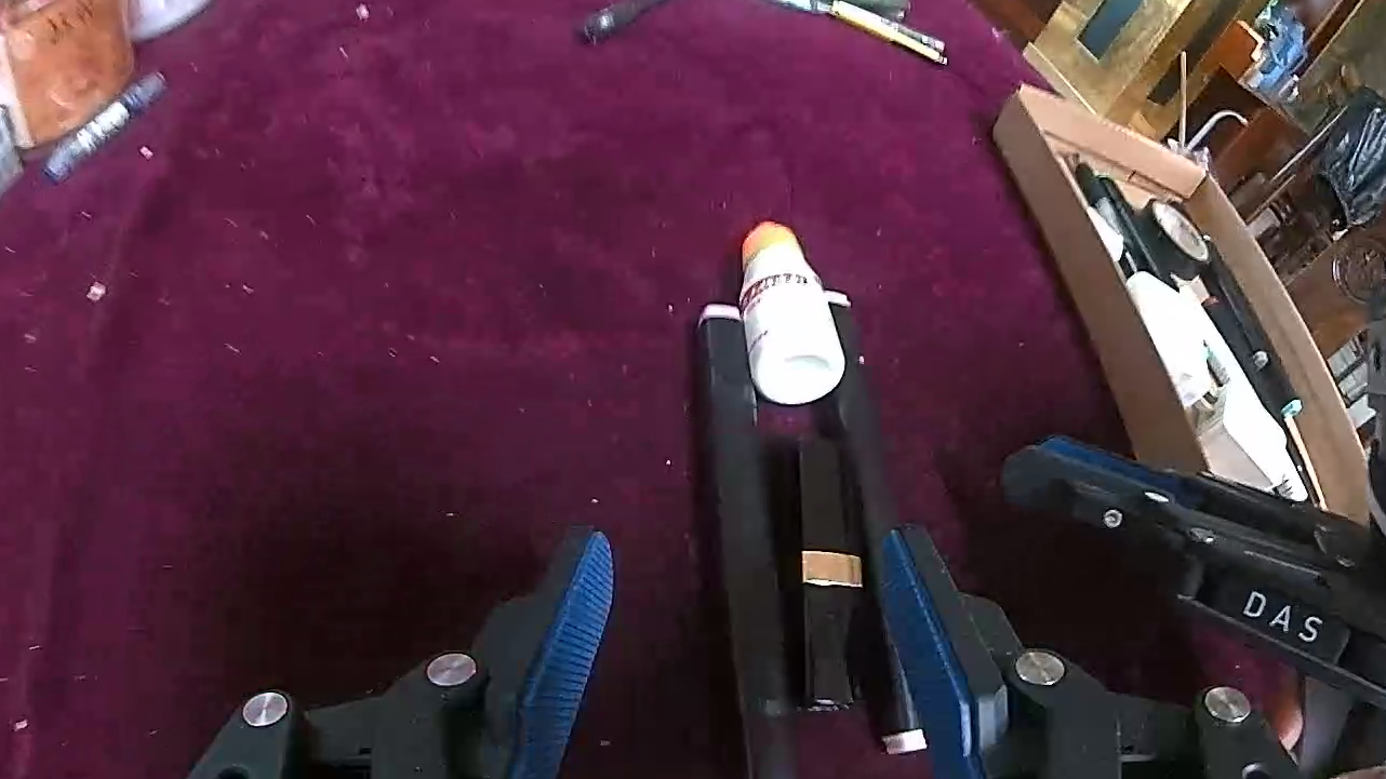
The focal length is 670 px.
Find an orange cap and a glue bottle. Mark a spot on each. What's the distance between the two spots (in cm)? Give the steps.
Orange cap: at (768, 233), depth ≈ 22.6 cm
Glue bottle: at (786, 312), depth ≈ 19.4 cm
Difference in the image plane ≈ 3.0 cm
Depth difference = 22.6 - 19.4 = 3.2 cm
Straight-line distance = √(difference in the image plane² + depth difference²) = √(3.0² + 3.2²) = 4.4 cm
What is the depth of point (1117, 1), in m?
1.68
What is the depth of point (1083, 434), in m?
0.25
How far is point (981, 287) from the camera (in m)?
0.28
